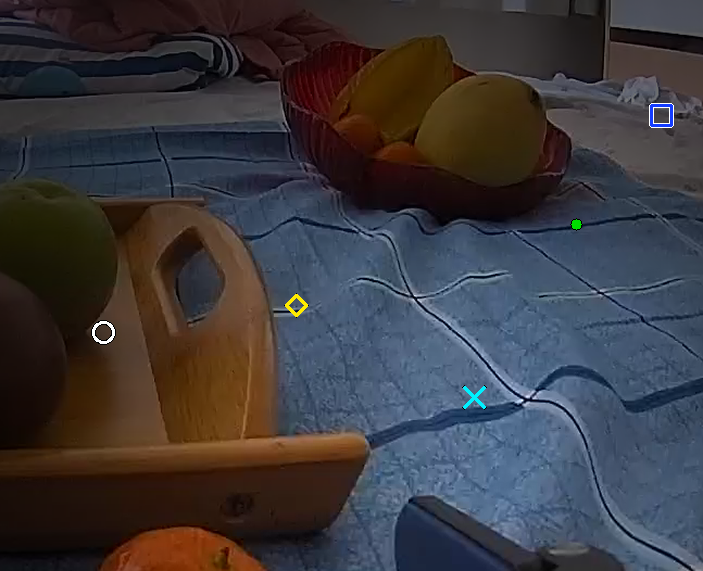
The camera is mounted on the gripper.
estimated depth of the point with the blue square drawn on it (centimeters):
117.0
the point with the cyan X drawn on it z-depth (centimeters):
26.5
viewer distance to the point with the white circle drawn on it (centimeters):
28.3
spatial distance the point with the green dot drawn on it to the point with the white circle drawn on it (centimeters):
32.6
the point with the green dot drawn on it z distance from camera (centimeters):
50.3
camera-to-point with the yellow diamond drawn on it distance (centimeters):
32.9
